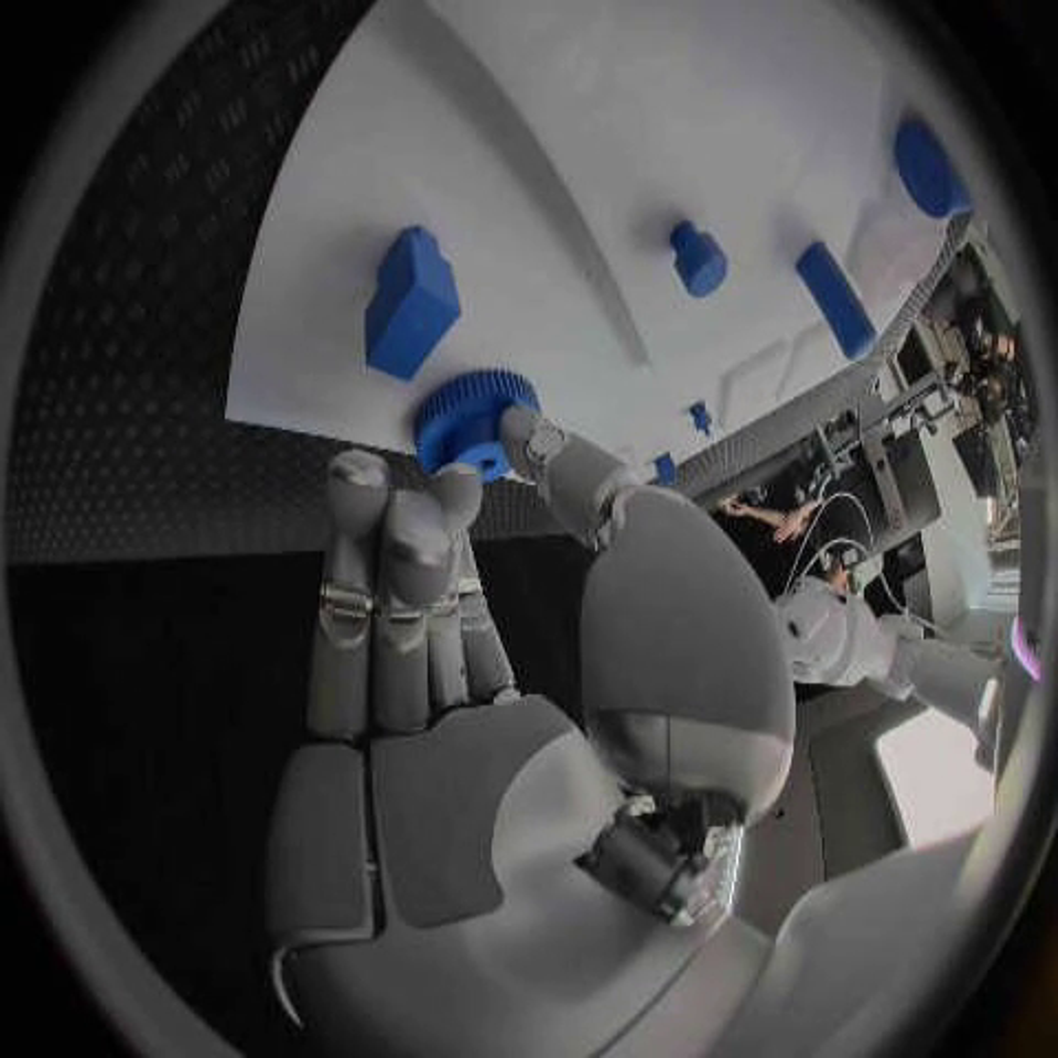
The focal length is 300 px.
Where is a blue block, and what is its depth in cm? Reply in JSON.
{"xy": [413, 307], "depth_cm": 5.0}
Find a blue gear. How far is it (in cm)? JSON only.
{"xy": [457, 419], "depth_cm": 11.5}
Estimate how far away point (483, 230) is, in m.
0.064
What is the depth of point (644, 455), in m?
0.269
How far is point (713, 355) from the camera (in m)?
0.143
